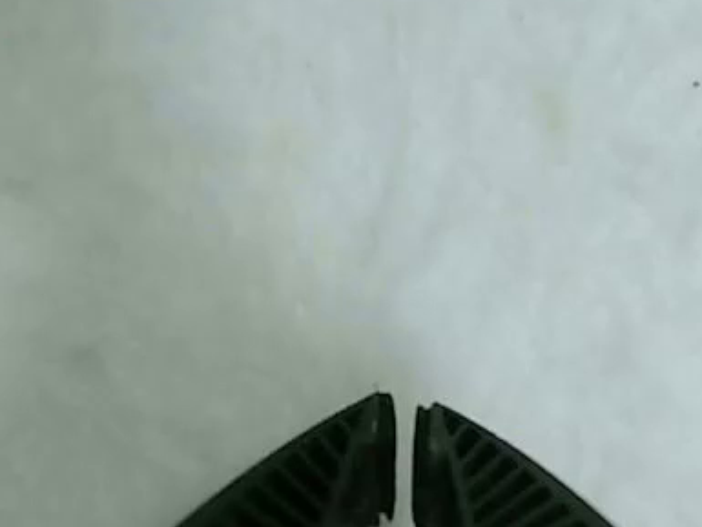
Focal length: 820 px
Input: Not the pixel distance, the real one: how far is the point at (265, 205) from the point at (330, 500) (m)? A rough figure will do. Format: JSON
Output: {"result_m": 0.06}
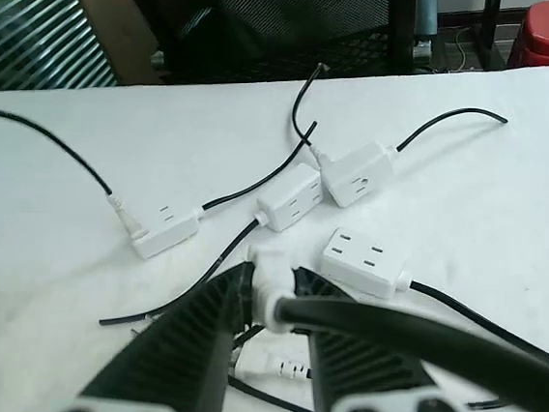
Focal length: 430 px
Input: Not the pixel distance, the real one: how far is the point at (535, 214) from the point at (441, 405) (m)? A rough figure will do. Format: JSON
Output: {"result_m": 0.26}
